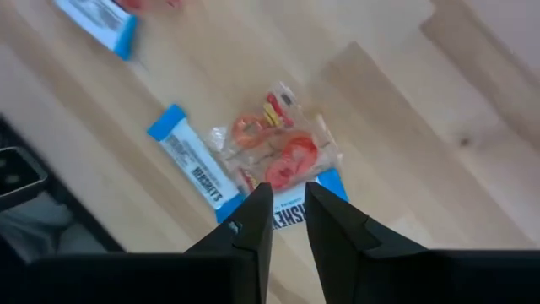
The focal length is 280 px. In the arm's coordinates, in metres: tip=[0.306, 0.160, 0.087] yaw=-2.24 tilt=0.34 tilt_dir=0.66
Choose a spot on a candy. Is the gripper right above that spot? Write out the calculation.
Candy: pixel (286, 154)
Spot straight below the gripper: (325, 143)
Offset right in the image ≈ -0.027 m
Offset up in the image ≈ -0.008 m
Image right, in the arm's axes = (cos(yaw), sin(yaw)) = (cos(-2.24), sin(-2.24)) = (-0.620, -0.784)
Image up, in the arm's axes = (-sin(yaw), cos(yaw)) = (0.784, -0.620)
Move = offset right × image right + offset up × image up = -0.027 × (-0.620, -0.784) + (-0.008) × (0.784, -0.620) = (0.010, 0.026) m
Target = tip + move = (0.306, 0.160) + (0.010, 0.026) = (0.316, 0.186) m
Distance to move = √(0.010² + 0.026²) = 0.028 m
Lined up (within 0.02 m)? 0.028 ≥ 0.02, so no
